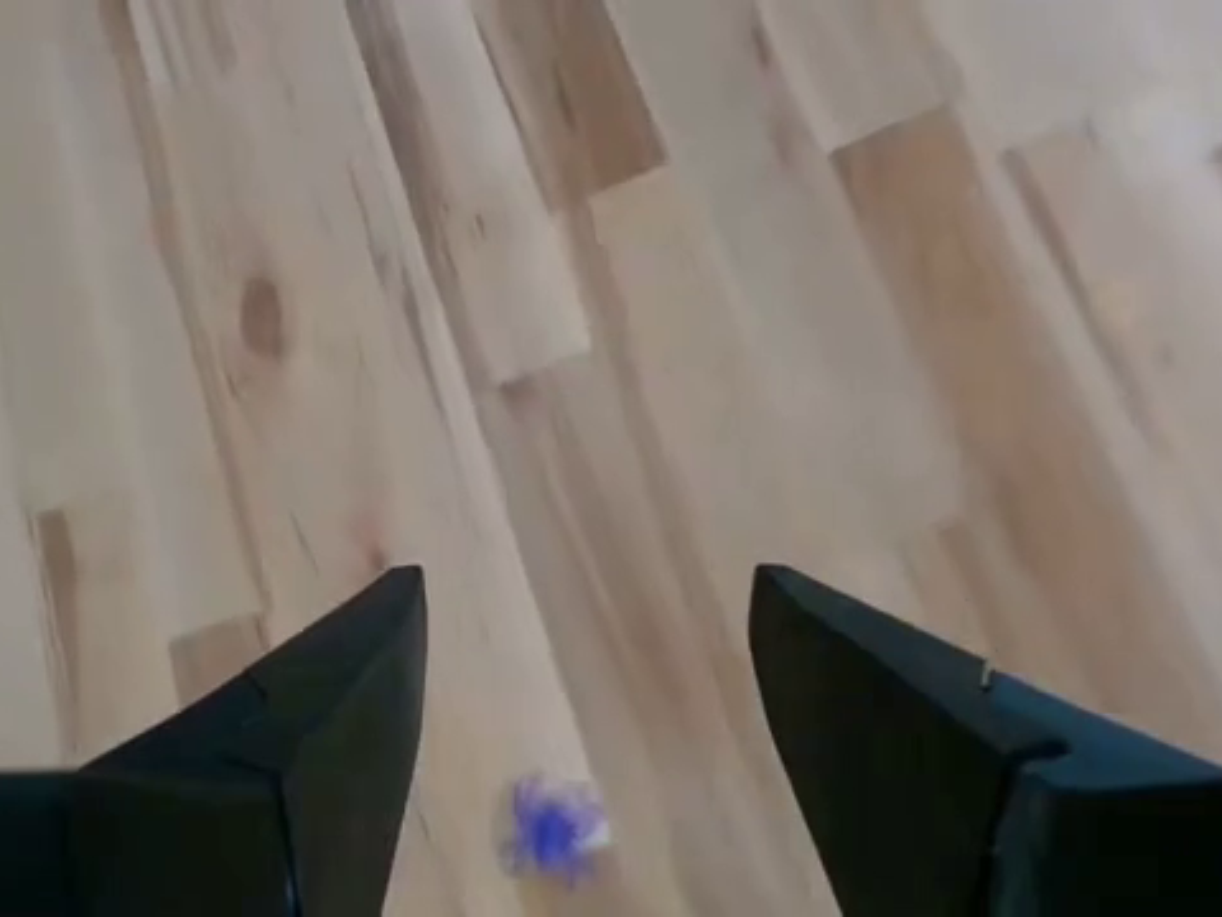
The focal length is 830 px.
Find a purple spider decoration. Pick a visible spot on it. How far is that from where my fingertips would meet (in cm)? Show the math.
Where the fingertips would meet: at (603, 598), depth ≈ 10.9 cm
Purple spider decoration: at (561, 824), depth ≈ 24.5 cm
Forward = object depth - fingertip depth = 24.5 - 10.9 = 13.6 cm
Right of the fingertips ≈ 0.1 cm
Down from the fingertips ≈ 9.1 cm
Total distance = √(forward² + right² + down²) = √(13.6² + 0.1² + 9.1²) = 16.4 cm
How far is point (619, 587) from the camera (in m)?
0.252
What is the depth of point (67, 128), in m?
0.337
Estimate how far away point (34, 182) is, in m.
0.337
